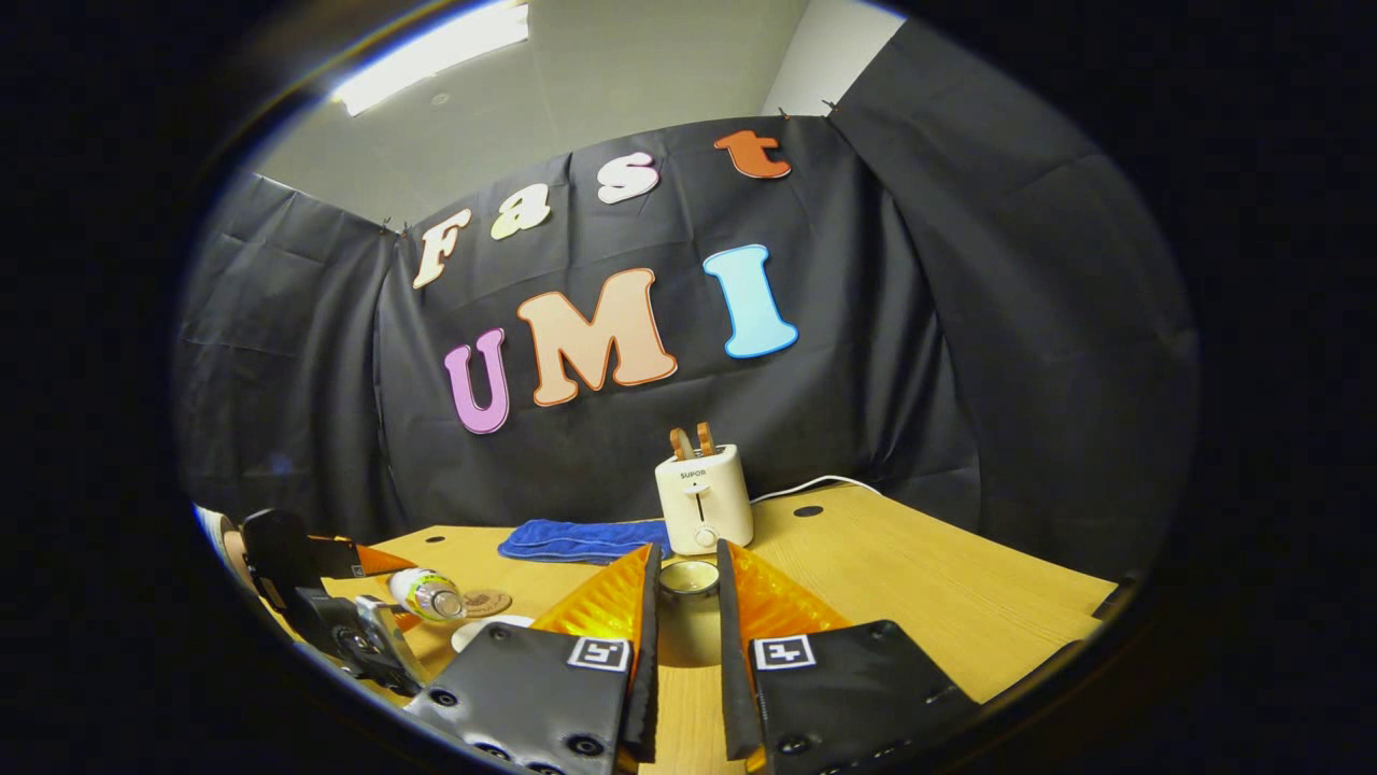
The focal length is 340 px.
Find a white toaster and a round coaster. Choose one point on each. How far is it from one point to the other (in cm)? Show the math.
White toaster: pixel (705, 501), depth ≈ 48.5 cm
Round coaster: pixel (486, 601), depth ≈ 34.6 cm
Gap across the image ≈ 35.3 cm
Depth gap = 48.5 − 34.6 = 13.9 cm
Straight-line distance = √(gap across the image² + depth gap²) = √(35.3² + 13.9²) = 37.9 cm
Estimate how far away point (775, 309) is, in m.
0.80
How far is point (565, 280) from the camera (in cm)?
90.6
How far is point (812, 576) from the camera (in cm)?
35.0
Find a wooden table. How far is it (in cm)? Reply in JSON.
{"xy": [914, 581], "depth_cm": 25.7}
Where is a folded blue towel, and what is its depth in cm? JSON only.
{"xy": [581, 538], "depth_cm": 55.7}
